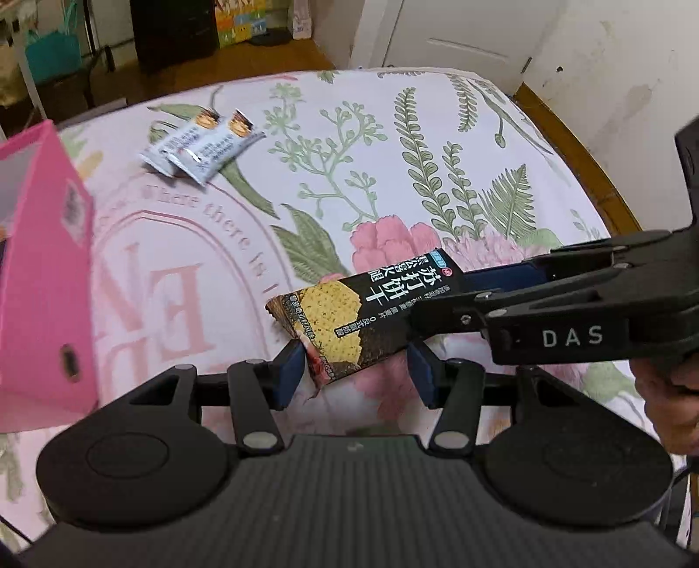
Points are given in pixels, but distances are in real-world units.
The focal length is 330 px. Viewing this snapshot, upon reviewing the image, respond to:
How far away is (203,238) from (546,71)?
70.16 inches

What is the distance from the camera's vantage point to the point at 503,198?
0.322 m

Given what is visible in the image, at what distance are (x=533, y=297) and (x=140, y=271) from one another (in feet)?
0.849

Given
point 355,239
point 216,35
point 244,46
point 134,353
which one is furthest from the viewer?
point 244,46

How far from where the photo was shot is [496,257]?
282 millimetres

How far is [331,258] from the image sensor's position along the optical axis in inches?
9.90

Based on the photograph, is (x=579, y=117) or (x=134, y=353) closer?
(x=134, y=353)

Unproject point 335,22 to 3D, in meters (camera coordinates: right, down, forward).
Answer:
(-0.074, -1.047, 1.085)

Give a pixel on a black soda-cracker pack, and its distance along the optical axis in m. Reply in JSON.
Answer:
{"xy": [349, 315], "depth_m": 0.169}

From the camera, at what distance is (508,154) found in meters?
0.365

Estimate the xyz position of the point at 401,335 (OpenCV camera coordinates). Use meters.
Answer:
(0.026, 0.034, 0.169)

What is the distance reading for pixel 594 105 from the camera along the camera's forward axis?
3.463ft

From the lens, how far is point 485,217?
301 mm

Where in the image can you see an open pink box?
(44,284)

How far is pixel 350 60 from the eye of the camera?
110.0 cm

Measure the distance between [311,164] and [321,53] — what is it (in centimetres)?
133.5

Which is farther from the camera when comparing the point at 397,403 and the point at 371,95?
the point at 371,95

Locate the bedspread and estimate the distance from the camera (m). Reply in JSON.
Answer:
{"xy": [393, 153], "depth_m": 0.322}

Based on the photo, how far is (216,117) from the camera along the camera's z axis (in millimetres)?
286

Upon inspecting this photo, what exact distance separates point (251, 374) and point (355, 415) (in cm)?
12.5
